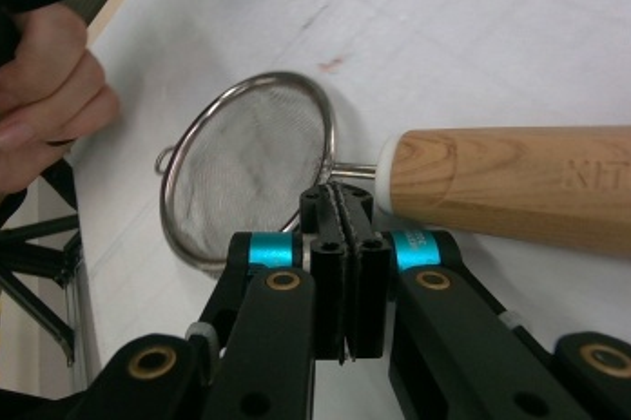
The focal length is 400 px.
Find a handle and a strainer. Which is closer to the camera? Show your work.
Handle: at (541, 190), depth ≈ 7.2 cm
Strainer: at (252, 167), depth ≈ 13.7 cm
Compare the depths: 7.2 < 13.7
Answer: handle
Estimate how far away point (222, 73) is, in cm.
17.8
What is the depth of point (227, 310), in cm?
7.0
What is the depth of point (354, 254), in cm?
7.1
